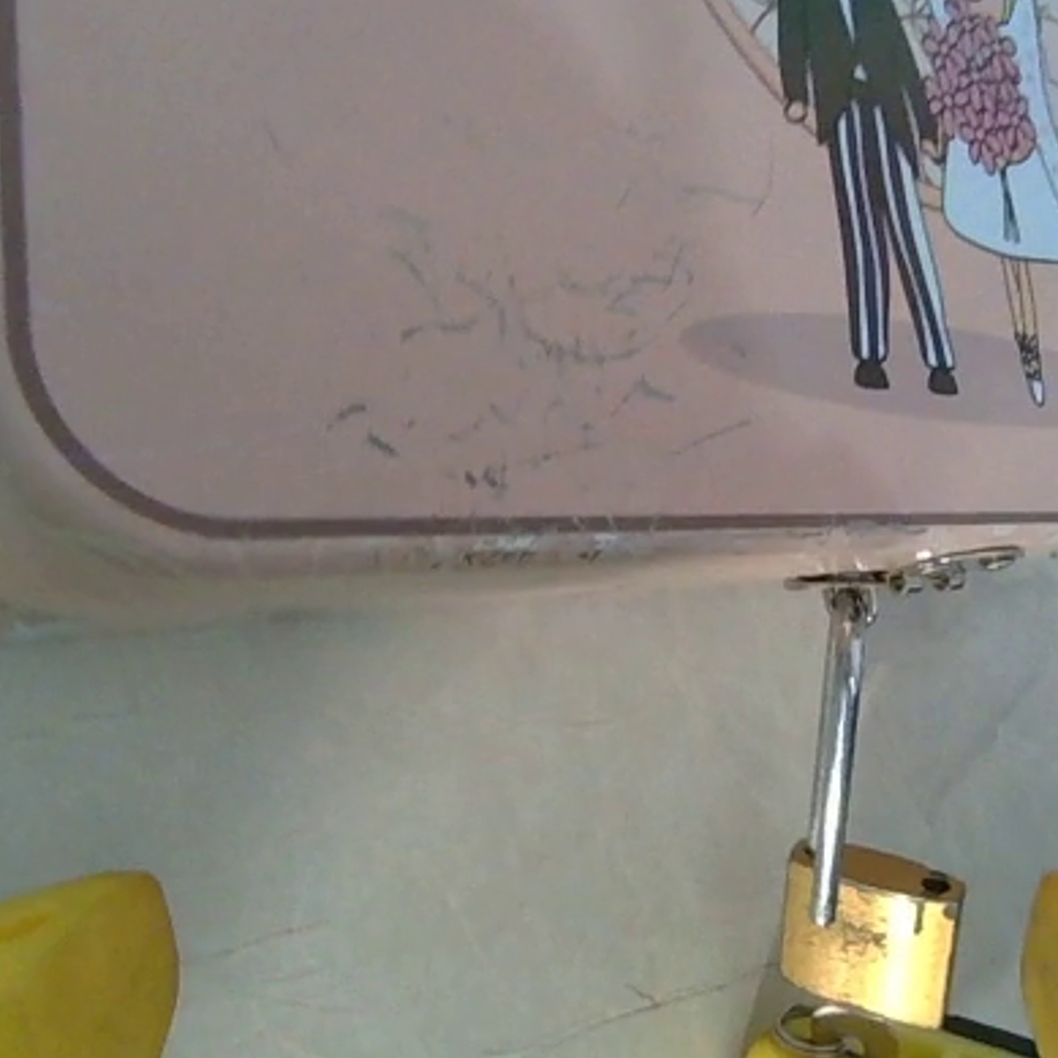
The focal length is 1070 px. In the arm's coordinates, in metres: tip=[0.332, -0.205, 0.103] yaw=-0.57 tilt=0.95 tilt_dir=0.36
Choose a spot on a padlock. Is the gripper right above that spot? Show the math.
Padlock: pixel (874, 928)
Where the gripper would land: (227, 884)
Error right in the image ≈ 0.098 m
Error up in the image ≈ -0.010 m
Image right, in the arm's axes = (cos(yaw), sin(yaw)) = (cos(-0.57), sin(-0.57)) = (0.842, -0.540)
Image up, in the arm's axes = (-sin(yaw), cos(yaw)) = (0.540, 0.842)
Move = error right · image right + error up · image up = 0.098 · (0.842, -0.540) + (-0.010) · (0.540, 0.842) = (0.077, -0.061) m
Target = tip + move = (0.332, -0.205) + (0.077, -0.061) = (0.409, -0.266) m
Length of the move = √(0.077² + (-0.061)²) = 0.098 m
Lined up (within 0.02 m)? 0.098 ≥ 0.02, so no
